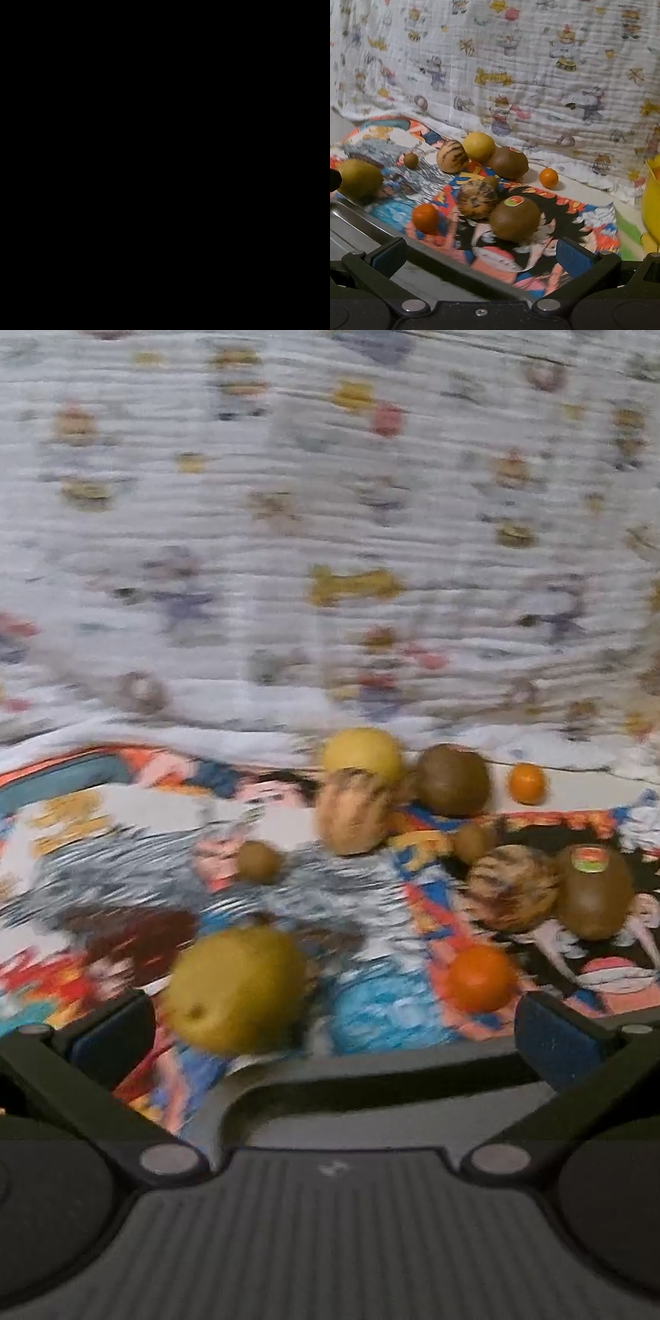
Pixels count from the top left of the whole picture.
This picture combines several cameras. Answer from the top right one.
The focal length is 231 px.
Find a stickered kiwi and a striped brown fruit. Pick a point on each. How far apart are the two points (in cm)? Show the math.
Stickered kiwi: pixel (514, 219), depth ≈ 26.0 cm
Striped brown fruit: pixel (477, 199), depth ≈ 28.1 cm
Difference in the image plane ≈ 4.8 cm
Depth difference = 28.1 - 26.0 = 2.1 cm
Straight-line distance = √(difference in the image plane² + depth difference²) = √(4.8² + 2.1²) = 5.2 cm
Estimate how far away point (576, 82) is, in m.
0.349
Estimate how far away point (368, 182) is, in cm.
28.3
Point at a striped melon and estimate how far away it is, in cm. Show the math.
Position in the image: (453, 156)
Edges: (444, 172), (460, 143)
Apparent size = √((460 - 444)² + (172 - 143)²) = 33 px
True size ≈ 5.4 cm
Distance = focal length · true size / apparent size = 231 · 5.4 / 33 = 37.8 cm
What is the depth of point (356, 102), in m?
0.540
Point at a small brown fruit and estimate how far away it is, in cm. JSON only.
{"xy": [410, 160], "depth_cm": 37.2}
